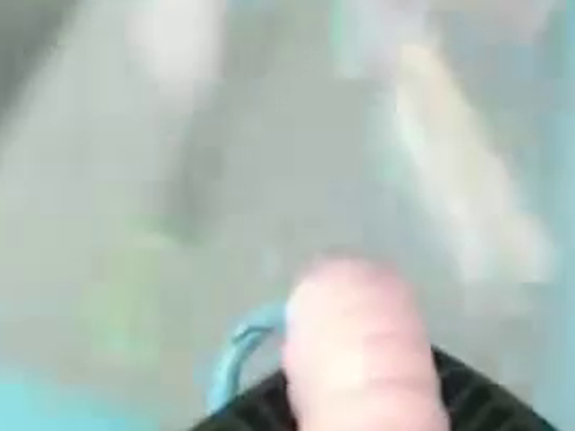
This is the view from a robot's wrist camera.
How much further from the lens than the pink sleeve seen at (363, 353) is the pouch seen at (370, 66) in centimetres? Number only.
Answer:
18.9
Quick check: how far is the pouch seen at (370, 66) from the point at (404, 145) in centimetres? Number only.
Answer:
2.7
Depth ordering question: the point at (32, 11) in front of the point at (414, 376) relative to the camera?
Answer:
Nope
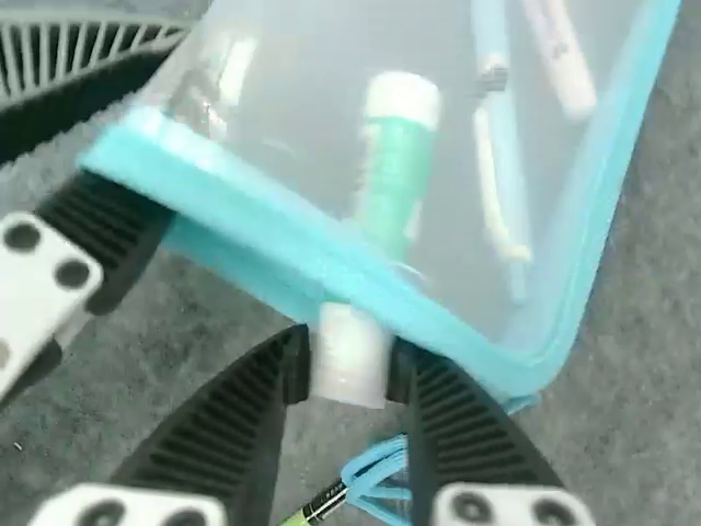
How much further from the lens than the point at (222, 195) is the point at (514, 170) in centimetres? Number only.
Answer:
6.8
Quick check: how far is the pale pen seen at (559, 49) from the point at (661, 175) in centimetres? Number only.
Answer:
7.5
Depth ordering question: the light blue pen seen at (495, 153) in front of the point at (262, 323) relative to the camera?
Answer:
Yep
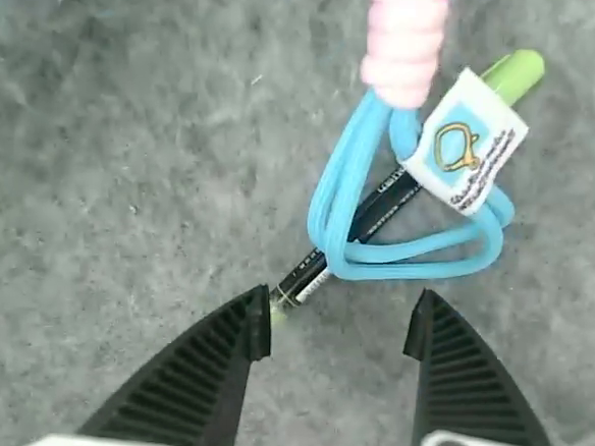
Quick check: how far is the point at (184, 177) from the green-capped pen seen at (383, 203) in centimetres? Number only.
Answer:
6.7
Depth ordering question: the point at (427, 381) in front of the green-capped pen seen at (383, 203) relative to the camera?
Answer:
Yep
